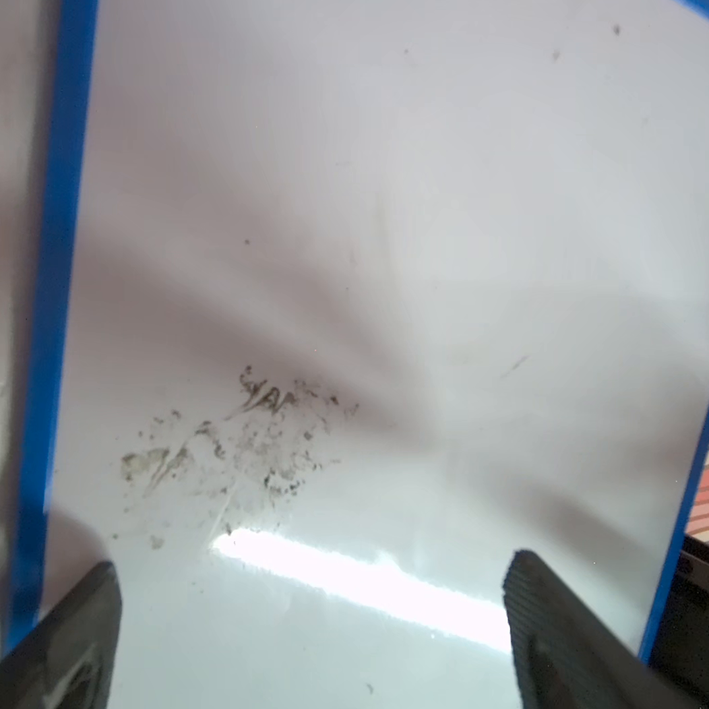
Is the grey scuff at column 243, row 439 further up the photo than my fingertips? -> Yes.
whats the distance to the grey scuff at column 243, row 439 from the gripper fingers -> About 3.3 cm from the grey scuff at column 243, row 439.
